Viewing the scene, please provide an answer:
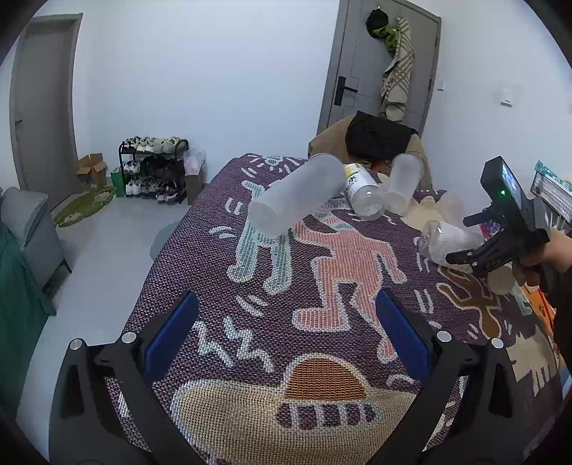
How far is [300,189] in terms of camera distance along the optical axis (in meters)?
0.317

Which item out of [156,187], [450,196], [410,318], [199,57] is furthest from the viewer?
[156,187]

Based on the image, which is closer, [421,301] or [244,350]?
[244,350]

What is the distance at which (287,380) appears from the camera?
14.5 centimetres

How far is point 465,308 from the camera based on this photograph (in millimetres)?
217

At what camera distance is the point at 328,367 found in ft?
0.517

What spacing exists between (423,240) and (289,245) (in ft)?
0.712

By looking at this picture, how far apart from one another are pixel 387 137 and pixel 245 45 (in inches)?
48.39

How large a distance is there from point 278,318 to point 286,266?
0.241ft

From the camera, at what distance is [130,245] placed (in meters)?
1.243

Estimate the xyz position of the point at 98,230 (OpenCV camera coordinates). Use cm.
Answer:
(-148.5, 1.3, 127.4)

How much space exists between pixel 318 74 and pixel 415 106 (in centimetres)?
83.2

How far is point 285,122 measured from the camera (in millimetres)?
1532

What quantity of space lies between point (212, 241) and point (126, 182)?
1964 millimetres

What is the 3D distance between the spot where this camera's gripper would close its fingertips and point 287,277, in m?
0.110

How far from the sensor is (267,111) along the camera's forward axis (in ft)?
4.863

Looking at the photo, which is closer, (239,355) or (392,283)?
(239,355)

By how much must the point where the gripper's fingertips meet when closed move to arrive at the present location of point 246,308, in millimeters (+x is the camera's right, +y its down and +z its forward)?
(-37, 41, 68)

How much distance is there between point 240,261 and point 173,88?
1790mm

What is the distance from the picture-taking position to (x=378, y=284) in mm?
247

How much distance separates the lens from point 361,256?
0.287 m

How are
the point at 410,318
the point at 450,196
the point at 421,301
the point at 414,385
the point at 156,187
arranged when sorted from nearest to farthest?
1. the point at 410,318
2. the point at 414,385
3. the point at 421,301
4. the point at 450,196
5. the point at 156,187

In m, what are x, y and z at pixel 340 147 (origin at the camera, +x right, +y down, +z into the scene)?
(0.256, -0.383, 0.957)

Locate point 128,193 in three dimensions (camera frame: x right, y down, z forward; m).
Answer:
(-1.439, -0.325, 1.616)

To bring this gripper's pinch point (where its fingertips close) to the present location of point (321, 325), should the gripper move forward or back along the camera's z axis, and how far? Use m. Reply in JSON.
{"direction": "forward", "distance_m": 0.063}

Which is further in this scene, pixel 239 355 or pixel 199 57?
pixel 199 57

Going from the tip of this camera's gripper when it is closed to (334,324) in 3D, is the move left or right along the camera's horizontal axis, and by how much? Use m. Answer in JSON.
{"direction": "right", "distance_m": 0.047}
